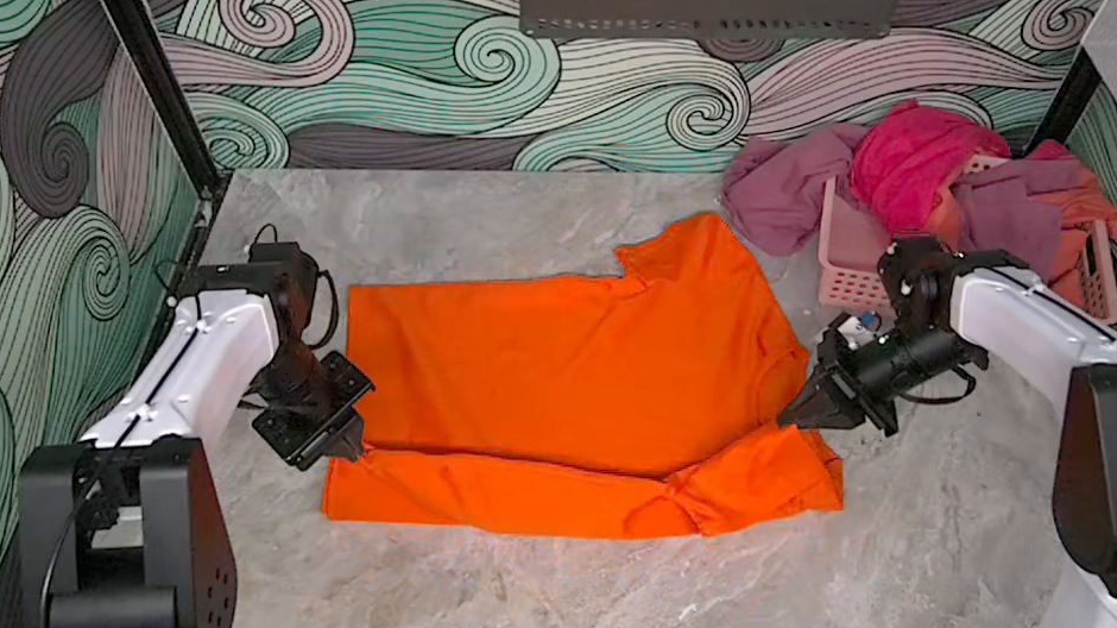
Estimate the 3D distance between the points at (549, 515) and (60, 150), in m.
0.65
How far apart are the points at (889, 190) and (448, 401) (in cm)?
61.1
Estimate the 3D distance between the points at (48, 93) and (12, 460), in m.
0.38
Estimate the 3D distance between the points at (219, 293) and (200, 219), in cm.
67.8
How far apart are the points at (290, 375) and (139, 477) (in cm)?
26.7
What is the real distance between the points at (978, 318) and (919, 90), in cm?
57.6
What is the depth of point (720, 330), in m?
1.07
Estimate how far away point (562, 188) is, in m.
1.23
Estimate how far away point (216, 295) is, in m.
0.64
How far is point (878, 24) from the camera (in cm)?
92.5
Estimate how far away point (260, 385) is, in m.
0.72
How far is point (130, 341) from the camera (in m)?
1.08
